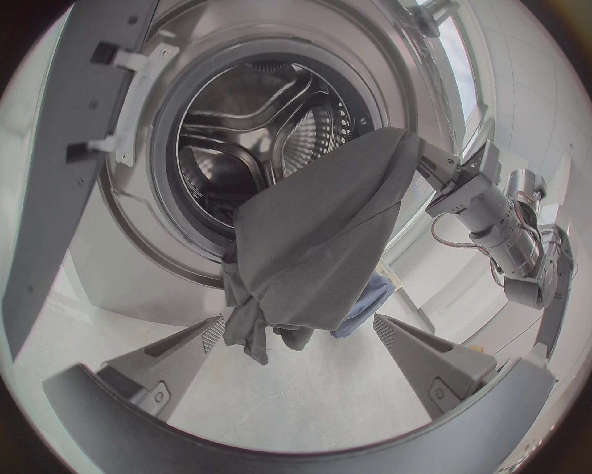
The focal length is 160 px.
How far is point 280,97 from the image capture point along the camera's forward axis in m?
0.334

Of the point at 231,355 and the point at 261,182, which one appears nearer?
the point at 231,355

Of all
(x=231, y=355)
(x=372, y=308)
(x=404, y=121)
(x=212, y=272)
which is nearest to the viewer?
(x=404, y=121)

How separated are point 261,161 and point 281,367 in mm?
599

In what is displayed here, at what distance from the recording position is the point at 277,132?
1.250ft

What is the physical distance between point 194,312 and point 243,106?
507mm

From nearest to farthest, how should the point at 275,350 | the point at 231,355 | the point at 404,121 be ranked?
the point at 404,121, the point at 231,355, the point at 275,350

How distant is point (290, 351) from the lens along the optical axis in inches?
17.53

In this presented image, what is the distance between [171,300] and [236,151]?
388mm

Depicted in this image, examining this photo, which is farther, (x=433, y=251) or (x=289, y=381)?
(x=433, y=251)

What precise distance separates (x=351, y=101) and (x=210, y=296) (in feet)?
1.346

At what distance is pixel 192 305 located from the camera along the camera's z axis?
28.7 centimetres

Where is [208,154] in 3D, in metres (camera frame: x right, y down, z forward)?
(-0.237, -0.223, 0.375)

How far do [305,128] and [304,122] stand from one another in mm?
20

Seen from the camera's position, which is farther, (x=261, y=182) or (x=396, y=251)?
(x=396, y=251)

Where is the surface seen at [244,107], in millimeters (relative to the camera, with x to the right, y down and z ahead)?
(-127, -323, 324)

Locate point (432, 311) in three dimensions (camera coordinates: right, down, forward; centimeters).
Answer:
(193.9, 106.4, 169.3)

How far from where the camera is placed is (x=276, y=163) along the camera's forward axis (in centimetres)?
44.7

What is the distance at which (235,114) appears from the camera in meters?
0.326

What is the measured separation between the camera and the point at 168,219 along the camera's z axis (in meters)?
0.172

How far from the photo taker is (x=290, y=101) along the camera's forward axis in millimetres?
347

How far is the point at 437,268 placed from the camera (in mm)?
1555

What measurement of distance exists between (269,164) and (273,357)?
57.0cm
